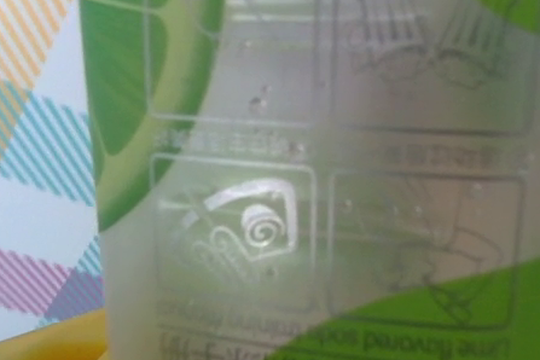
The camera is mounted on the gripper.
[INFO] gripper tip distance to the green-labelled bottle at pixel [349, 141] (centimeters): 5
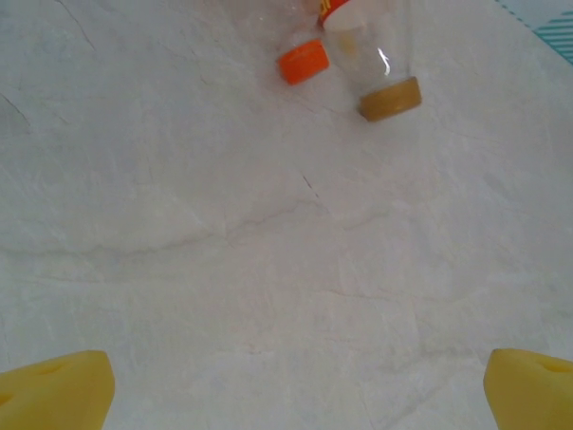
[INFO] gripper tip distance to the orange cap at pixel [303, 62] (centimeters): 19
